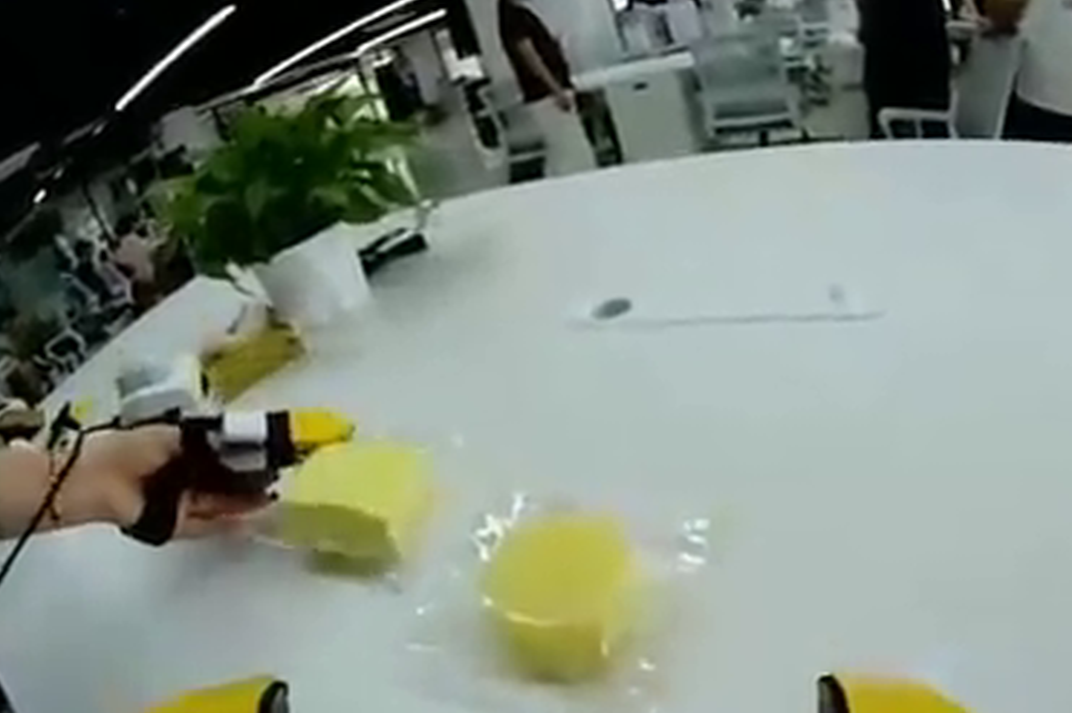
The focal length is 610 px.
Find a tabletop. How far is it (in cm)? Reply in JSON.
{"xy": [1012, 399], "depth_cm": 32.5}
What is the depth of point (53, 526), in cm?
32.5
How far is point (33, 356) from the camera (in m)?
4.018
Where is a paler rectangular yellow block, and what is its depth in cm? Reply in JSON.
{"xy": [353, 497], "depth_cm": 38.2}
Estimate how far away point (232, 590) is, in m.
0.407
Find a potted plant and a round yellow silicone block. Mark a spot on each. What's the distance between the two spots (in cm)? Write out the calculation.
Potted plant: at (296, 200), depth ≈ 69.6 cm
Round yellow silicone block: at (562, 584), depth ≈ 28.4 cm
Gap in the image plane ≈ 49.1 cm
Depth gap = 69.6 - 28.4 = 41.2 cm
Total distance = √(gap in the image plane² + depth gap²) = √(49.1² + 41.2²) = 64.1 cm
